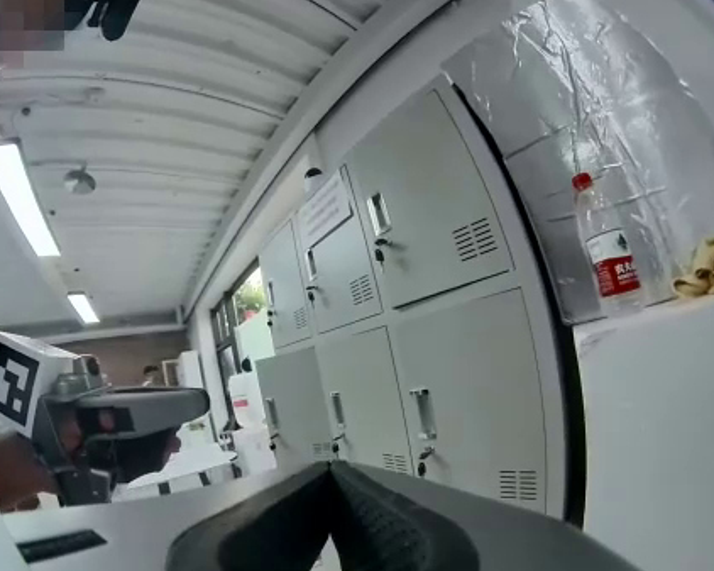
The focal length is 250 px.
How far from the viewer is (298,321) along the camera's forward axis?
2.747 feet

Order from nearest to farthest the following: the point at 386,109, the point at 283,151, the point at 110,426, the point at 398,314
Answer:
the point at 110,426 < the point at 398,314 < the point at 386,109 < the point at 283,151

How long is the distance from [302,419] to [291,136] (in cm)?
160.5

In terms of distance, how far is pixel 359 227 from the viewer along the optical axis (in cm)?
65.3

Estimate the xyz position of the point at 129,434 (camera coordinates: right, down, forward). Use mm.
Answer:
(-173, 106, 128)

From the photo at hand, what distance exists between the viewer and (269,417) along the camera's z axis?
780 mm

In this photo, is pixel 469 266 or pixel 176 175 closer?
pixel 469 266

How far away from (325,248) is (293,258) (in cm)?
17.6

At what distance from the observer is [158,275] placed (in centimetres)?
288.4

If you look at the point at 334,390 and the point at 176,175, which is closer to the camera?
the point at 334,390

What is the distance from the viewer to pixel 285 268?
0.906 meters

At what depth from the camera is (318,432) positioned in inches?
28.17

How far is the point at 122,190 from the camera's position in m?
1.525

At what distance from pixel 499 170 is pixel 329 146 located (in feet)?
4.127

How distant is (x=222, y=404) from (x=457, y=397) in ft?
13.321

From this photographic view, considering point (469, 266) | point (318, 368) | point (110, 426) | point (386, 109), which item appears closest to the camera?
point (110, 426)

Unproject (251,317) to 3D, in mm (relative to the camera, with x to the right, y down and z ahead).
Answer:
(-1270, 361, 2900)

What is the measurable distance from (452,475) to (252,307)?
2.874 meters

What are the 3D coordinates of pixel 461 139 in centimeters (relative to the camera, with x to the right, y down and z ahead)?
(20.1, -28.5, 46.9)

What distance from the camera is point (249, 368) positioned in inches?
114.80

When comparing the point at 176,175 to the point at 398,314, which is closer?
the point at 398,314

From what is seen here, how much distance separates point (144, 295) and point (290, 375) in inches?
152.05

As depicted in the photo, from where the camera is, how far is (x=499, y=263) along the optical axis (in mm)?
418
